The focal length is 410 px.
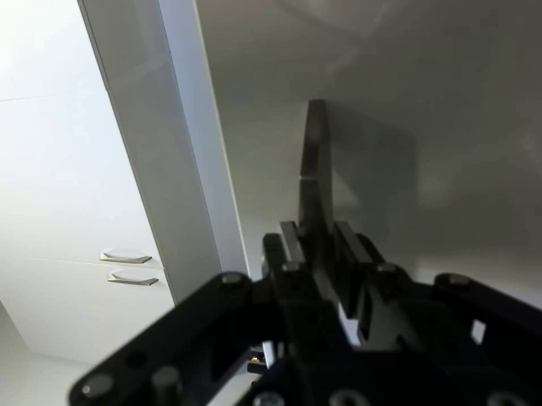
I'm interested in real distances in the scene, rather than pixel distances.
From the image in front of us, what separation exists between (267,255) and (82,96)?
0.917 meters

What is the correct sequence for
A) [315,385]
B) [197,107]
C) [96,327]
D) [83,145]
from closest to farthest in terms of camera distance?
[315,385], [83,145], [197,107], [96,327]

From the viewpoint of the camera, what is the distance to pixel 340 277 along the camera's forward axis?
15.7cm

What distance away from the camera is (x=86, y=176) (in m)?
1.040

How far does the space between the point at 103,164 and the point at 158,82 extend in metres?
0.265

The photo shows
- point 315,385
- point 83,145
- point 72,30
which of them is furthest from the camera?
point 83,145

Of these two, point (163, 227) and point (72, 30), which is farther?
point (163, 227)

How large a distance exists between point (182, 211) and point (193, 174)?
133mm

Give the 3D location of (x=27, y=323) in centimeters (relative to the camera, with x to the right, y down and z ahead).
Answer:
(-96.0, 47.9, 156.4)

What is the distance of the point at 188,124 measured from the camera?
1244mm

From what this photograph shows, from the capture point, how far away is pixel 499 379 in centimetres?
8.1

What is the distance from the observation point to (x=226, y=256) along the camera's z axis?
59.34 inches

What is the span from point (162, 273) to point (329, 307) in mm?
1112

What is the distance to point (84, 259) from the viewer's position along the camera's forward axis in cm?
122.6

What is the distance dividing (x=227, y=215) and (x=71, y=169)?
0.529 metres

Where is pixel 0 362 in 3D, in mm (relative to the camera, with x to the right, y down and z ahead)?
(-1147, 679, 1672)

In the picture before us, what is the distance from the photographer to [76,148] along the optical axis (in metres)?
1.003

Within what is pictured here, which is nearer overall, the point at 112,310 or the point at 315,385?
the point at 315,385

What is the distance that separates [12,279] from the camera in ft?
4.680

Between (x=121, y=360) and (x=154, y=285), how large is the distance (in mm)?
1168

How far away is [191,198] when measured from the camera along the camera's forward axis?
1288mm

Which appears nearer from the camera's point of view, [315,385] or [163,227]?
[315,385]

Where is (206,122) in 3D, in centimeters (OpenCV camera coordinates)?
(-19.2, -24.0, 122.4)
